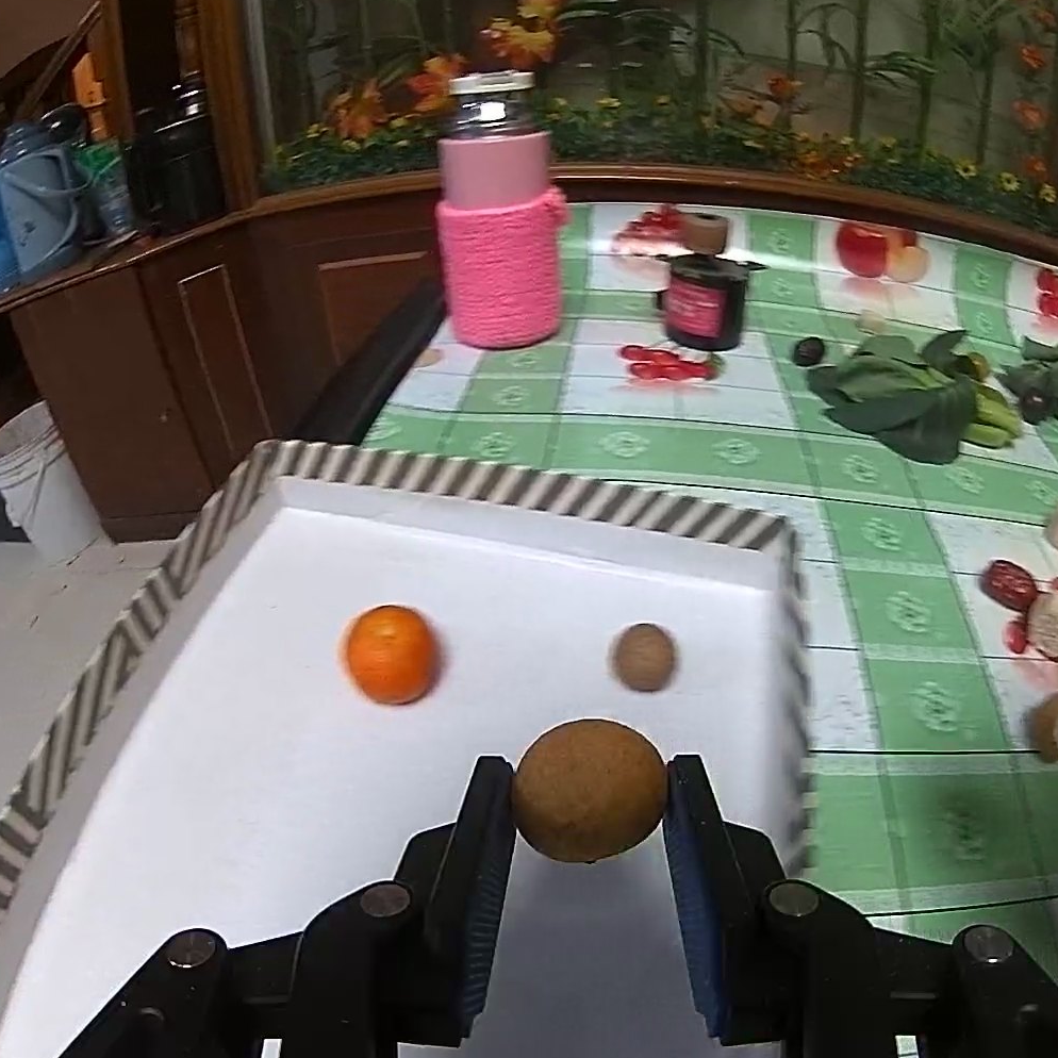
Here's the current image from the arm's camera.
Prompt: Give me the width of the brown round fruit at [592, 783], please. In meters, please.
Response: 0.026 m

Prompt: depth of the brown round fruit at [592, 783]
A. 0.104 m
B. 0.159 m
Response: A

